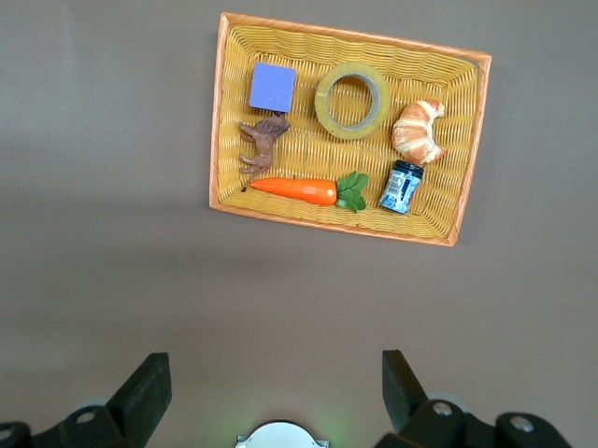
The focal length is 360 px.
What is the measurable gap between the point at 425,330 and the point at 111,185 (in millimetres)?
610

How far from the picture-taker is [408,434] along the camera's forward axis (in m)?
0.090

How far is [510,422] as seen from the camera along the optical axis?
9.7 centimetres

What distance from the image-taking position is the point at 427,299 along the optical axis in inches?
25.35

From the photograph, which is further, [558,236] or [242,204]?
[558,236]

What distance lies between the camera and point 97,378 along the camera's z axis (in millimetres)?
686

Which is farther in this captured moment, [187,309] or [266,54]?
[187,309]

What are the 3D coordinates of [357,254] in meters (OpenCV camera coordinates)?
(0.098, 0.050, 0.630)

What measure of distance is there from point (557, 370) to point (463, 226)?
336 mm

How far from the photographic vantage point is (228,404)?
2.261 feet

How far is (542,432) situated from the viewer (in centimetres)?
9.2

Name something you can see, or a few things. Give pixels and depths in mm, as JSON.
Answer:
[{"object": "tray", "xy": [225, 112], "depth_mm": 543}]

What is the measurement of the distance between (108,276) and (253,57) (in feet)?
1.491

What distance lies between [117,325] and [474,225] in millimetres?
664

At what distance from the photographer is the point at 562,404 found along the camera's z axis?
0.679 meters

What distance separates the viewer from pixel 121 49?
574 mm

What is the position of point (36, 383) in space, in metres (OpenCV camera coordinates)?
(-0.508, 0.304, 0.689)

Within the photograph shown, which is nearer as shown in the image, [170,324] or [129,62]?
[129,62]
